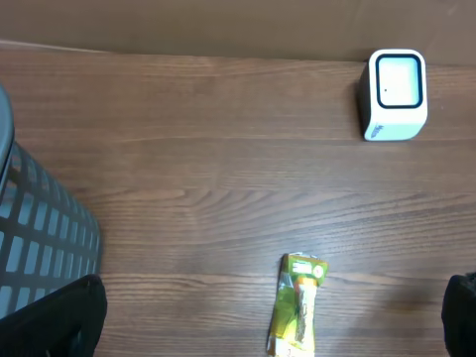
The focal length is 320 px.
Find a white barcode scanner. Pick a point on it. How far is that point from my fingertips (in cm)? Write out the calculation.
Where the fingertips would meet: pixel (266, 293), depth ≈ 9.5 cm
White barcode scanner: pixel (392, 85), depth ≈ 48.6 cm
Forward = object depth - fingertip depth = 48.6 - 9.5 = 39.1 cm
Right of the fingertips ≈ 18.6 cm
Down from the fingertips ≈ -17.6 cm
Straight-line distance = √(forward² + right² + down²) = √(39.1² + 18.6² + (-17.6)²) = 46.7 cm
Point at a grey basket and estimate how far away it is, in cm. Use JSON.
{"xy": [26, 244], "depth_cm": 25.9}
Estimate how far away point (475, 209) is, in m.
0.502
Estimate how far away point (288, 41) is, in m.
0.558
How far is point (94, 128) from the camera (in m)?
0.515
